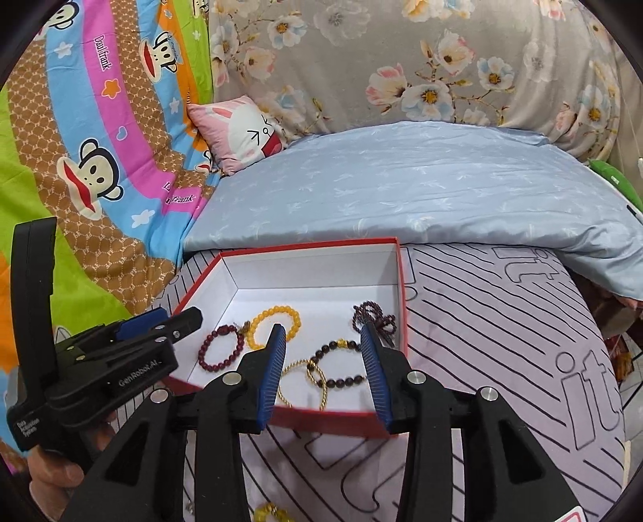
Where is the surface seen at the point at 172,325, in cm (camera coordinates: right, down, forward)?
(-10.1, 3.7, 14.2)

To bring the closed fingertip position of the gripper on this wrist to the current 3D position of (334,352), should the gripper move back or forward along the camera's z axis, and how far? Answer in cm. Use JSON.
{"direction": "forward", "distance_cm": 10.2}

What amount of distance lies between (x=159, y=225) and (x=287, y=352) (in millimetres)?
467

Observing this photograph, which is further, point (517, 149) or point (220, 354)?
point (517, 149)

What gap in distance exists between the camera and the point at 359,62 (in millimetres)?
716

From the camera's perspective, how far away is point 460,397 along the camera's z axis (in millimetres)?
69

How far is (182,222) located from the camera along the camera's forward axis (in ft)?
1.61

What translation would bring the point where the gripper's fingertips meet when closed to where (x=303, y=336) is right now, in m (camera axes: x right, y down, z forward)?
(-0.022, 0.034, 0.128)

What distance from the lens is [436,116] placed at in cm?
81.9

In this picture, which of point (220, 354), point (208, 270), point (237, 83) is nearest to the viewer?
point (220, 354)

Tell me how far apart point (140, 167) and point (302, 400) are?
0.69m

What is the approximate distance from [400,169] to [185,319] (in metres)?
0.52

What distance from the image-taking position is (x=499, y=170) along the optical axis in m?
0.45

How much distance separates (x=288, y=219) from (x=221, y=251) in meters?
0.15

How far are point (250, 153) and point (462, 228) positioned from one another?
828 millimetres

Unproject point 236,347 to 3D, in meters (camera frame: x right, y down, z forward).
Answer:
(-0.095, 0.085, 0.255)

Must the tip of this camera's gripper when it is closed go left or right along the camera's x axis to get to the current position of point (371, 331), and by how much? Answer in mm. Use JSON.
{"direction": "right", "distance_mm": 21}

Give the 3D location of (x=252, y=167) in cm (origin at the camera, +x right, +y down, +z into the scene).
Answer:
(-26.3, -38.0, 84.3)

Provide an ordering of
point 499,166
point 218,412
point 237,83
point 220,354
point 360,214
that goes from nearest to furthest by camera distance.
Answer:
point 218,412 < point 220,354 < point 360,214 < point 499,166 < point 237,83

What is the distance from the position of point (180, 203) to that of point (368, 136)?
27.84 inches

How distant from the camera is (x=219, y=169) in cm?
81.5

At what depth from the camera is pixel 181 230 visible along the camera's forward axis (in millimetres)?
475

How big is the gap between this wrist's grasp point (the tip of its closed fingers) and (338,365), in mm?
104

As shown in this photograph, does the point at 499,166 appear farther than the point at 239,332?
Yes

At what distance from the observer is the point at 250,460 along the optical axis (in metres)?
0.16

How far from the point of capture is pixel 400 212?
354mm

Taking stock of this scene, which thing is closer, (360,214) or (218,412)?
(218,412)
